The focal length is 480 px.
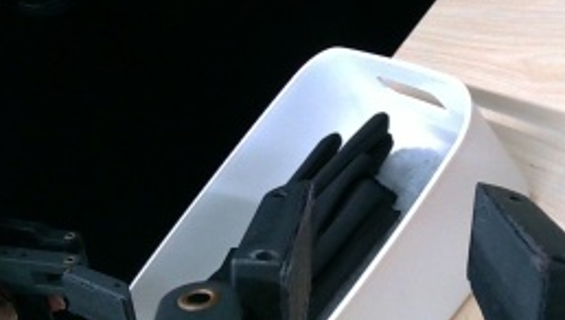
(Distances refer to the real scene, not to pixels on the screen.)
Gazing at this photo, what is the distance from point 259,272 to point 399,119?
0.33m

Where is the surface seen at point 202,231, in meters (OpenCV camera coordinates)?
(-0.063, 0.058, 0.392)

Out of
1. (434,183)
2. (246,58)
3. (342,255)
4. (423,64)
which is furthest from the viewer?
(246,58)

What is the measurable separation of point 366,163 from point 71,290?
0.16 metres

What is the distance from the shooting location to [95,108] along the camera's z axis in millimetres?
958

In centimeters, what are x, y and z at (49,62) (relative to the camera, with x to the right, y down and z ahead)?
(-40.5, -17.0, 90.7)

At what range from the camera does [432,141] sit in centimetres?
36.0

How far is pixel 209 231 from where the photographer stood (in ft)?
1.29

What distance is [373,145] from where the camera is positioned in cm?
30.0

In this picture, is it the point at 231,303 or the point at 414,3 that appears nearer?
the point at 231,303

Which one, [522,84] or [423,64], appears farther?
[423,64]

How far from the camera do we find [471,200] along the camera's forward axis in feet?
0.75

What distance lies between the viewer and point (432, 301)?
24.7 centimetres

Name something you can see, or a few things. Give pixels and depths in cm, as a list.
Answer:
- bin (408,292): 23.0 cm

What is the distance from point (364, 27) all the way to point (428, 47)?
2.152 ft

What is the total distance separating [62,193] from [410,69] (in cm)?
87.5

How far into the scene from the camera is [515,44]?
14.23 inches

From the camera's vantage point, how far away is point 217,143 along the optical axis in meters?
1.05
